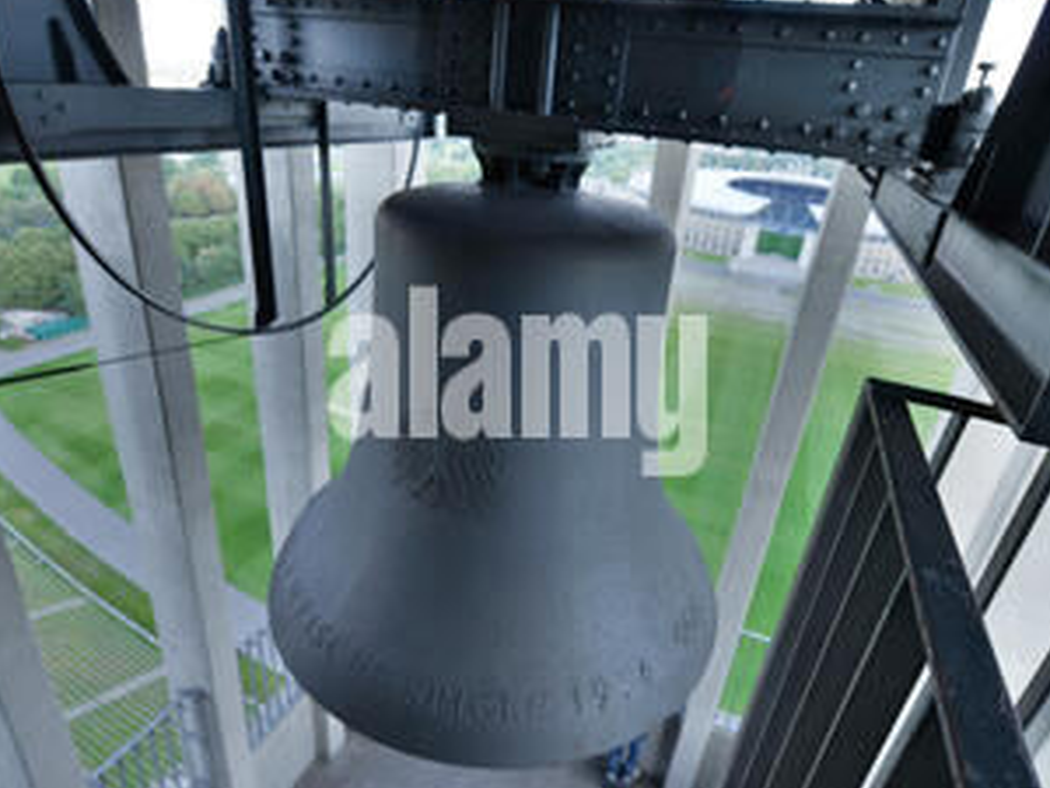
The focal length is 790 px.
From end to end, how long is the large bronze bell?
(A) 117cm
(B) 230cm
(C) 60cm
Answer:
(B) 230cm
